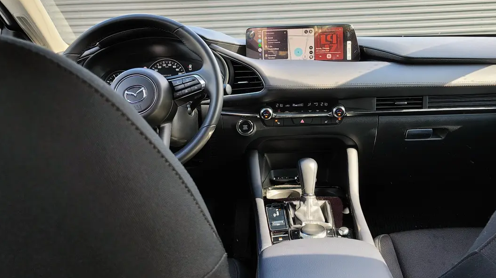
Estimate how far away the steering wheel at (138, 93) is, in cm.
105.9
